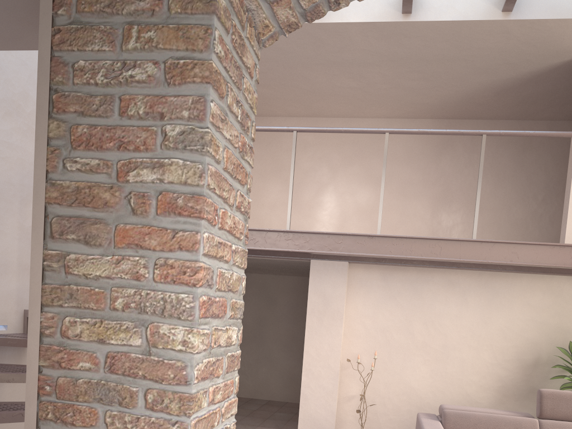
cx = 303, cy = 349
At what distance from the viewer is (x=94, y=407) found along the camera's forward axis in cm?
128

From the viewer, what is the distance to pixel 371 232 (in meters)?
7.24

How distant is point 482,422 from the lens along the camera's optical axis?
14.4ft

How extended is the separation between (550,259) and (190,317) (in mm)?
4187

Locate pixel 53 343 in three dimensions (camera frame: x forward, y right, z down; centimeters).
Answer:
(129, -64, -2)

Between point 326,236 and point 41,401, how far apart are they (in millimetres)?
3841

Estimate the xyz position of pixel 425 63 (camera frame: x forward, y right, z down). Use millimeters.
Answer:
(5520, 1332, -3122)

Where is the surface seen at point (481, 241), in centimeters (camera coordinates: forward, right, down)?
(459, 162, -98)

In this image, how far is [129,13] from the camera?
3.95ft

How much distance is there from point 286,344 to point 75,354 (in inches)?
270

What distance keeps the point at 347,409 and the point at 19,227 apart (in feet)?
11.7

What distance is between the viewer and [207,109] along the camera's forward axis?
3.90 ft

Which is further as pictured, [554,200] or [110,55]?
[554,200]

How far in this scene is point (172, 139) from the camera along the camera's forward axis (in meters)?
1.20

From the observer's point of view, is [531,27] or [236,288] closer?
[236,288]

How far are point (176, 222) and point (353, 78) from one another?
566cm

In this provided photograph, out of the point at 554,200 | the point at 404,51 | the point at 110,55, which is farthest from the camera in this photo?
the point at 554,200

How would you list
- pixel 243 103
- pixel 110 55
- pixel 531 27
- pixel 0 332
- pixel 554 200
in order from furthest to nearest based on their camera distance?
pixel 554 200, pixel 531 27, pixel 0 332, pixel 243 103, pixel 110 55

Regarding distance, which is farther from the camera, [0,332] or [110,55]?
[0,332]

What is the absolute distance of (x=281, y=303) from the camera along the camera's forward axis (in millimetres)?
8106

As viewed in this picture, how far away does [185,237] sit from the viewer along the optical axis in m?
1.21

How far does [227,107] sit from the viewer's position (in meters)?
1.31

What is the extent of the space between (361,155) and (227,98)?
20.8 feet
